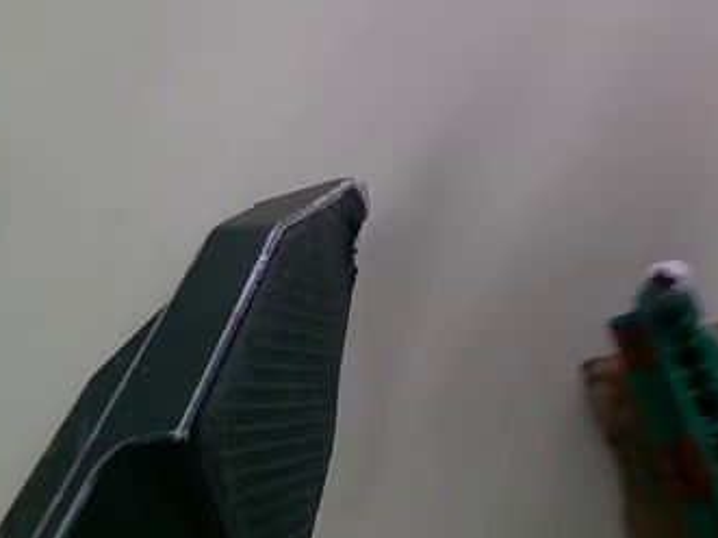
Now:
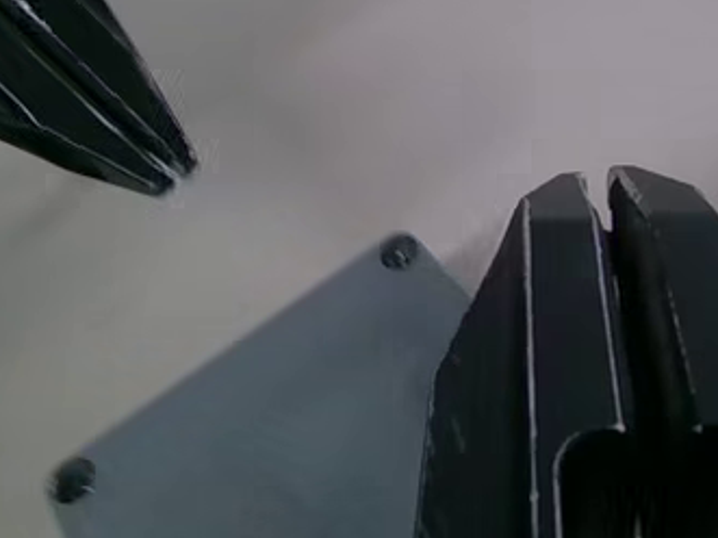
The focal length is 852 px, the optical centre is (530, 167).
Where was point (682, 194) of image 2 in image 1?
on the gripper
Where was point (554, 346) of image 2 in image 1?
on the gripper
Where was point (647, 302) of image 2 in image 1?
on the gripper
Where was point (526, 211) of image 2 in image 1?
on the gripper
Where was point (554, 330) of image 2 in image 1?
on the gripper
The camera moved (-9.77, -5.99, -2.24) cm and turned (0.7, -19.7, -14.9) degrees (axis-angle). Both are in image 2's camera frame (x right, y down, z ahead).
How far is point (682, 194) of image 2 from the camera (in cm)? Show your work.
Same point in image 1: it moves with the camera, so can't triangulate
Depth ≈ 8.0 cm
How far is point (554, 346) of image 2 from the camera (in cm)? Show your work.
Same point in image 1: it moves with the camera, so can't triangulate
Depth ≈ 6.3 cm
